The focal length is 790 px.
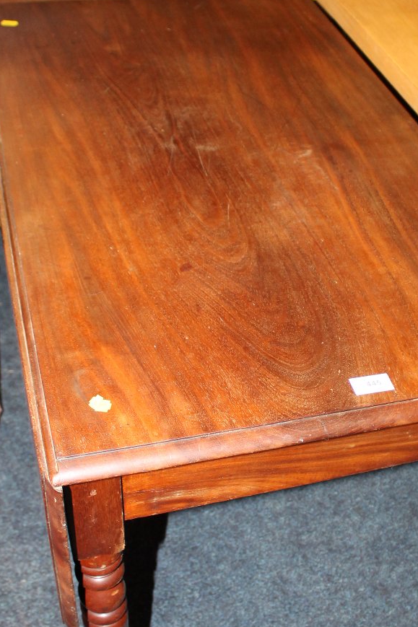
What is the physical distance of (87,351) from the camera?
0.83 m

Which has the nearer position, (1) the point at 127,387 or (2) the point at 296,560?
(1) the point at 127,387

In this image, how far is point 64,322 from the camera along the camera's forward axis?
33.9 inches

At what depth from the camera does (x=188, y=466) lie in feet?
2.61

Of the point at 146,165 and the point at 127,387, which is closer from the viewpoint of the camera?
the point at 127,387

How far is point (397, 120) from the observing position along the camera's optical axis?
122 centimetres

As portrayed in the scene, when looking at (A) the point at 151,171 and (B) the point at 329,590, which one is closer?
(A) the point at 151,171

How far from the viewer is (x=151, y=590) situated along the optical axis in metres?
1.33

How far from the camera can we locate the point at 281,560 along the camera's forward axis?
1371 millimetres

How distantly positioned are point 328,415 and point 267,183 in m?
0.42

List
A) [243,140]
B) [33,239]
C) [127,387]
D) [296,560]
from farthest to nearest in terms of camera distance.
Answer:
1. [296,560]
2. [243,140]
3. [33,239]
4. [127,387]

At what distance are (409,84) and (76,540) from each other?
0.86 metres

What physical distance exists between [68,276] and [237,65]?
0.59 m

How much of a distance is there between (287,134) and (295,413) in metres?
0.54

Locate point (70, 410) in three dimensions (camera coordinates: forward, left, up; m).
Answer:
(0.77, 0.13, -0.09)

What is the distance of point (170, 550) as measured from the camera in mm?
1387

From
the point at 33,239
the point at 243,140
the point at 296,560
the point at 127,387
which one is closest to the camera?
the point at 127,387

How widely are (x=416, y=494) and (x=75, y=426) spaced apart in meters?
0.93

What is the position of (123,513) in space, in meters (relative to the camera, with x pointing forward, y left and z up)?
(0.81, 0.09, -0.20)

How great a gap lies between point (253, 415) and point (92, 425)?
0.15 metres

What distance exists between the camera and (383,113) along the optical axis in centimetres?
123

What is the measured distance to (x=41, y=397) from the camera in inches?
31.0

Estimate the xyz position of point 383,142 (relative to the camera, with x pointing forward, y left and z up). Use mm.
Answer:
(1171, -258, 252)
